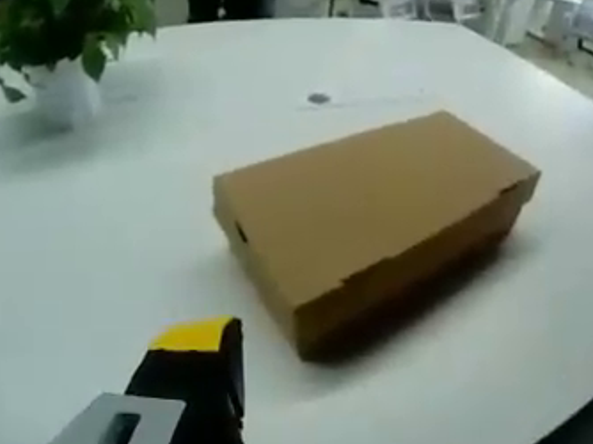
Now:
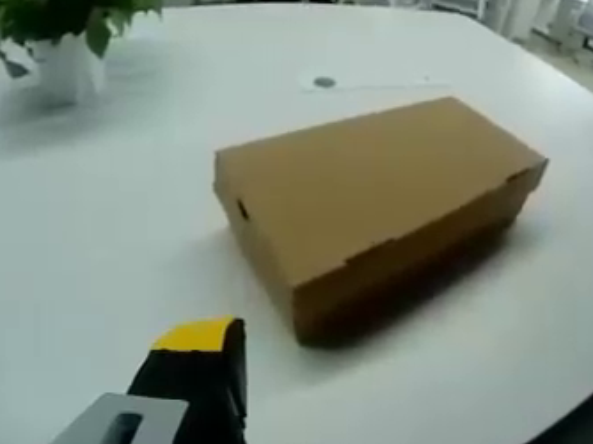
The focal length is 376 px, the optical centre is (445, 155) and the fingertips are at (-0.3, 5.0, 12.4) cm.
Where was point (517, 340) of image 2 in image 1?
[515, 349]
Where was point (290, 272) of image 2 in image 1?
[289, 293]
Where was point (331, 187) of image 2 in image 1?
[327, 209]
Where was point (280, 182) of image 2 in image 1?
[278, 205]
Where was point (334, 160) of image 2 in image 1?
[330, 182]
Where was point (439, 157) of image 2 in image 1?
[432, 174]
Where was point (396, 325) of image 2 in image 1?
[395, 340]
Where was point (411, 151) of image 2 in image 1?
[404, 170]
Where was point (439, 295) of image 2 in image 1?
[436, 309]
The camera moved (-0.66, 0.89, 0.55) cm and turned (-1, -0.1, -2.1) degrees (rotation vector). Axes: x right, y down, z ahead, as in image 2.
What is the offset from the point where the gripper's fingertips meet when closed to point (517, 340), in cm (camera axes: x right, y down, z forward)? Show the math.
Same point in image 1: (515, 349)
Lens distortion: too large to triangulate
Depth ~ 31.0 cm
Right of the camera ~ 6.6 cm
Down from the camera ~ 16.9 cm
From the fingertips = (right, down, depth) - fingertips = (6.6, 16.9, 31.0) - (-0.3, 5.0, 12.4) = (6.9, 11.9, 18.6) cm
Would closing now pinch that exact spot? no
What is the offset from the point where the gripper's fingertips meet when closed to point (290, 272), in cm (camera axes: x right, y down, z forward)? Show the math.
Same point in image 1: (289, 293)
Lens distortion: too large to triangulate
Depth ~ 21.3 cm
Right of the camera ~ -9.8 cm
Down from the camera ~ 7.3 cm
From the fingertips = (right, down, depth) - fingertips = (-9.8, 7.3, 21.3) - (-0.3, 5.0, 12.4) = (-9.5, 2.3, 8.9) cm
Would closing now pinch that exact spot? no
